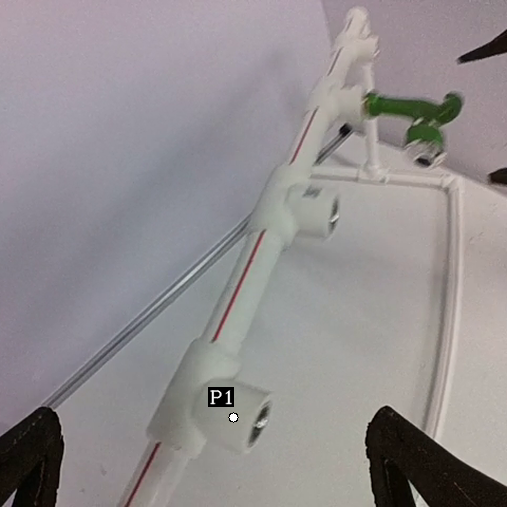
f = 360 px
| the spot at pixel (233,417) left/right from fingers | Right: 7 mm. |
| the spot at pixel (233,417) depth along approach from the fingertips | 52 mm. |
